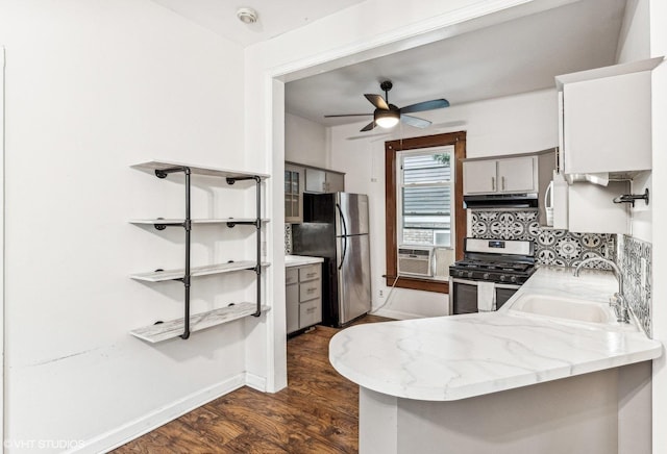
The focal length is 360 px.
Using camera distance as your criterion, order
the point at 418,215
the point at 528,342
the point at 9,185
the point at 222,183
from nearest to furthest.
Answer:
the point at 528,342, the point at 9,185, the point at 222,183, the point at 418,215

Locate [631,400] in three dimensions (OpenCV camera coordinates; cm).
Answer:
(113, 66, 138)

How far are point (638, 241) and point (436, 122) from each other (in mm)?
3304

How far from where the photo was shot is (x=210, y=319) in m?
2.54

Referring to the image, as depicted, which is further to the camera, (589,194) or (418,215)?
(418,215)

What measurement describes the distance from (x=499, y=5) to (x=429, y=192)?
300cm

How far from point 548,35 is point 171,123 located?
9.39 ft

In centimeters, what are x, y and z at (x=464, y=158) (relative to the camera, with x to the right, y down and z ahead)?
(153, -80, 426)

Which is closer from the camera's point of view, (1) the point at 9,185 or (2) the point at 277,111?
(1) the point at 9,185

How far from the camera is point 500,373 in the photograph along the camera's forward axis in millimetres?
1122

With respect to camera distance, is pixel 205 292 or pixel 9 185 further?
pixel 205 292

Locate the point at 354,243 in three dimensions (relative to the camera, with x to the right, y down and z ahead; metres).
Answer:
(0.28, 0.21, 4.75)

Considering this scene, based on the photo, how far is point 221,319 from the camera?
2541 mm

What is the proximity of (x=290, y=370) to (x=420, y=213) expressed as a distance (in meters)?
2.67

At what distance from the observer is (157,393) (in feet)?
7.89

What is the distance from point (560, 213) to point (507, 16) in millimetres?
1153

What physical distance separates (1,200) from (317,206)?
3.21 meters

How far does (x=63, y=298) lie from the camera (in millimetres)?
1963

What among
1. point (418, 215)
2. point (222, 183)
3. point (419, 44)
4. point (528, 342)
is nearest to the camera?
point (528, 342)

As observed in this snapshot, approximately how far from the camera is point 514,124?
4.12 metres

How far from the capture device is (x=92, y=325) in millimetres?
2084

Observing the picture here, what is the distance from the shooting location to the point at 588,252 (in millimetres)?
3756

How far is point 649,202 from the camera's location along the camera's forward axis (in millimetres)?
1386
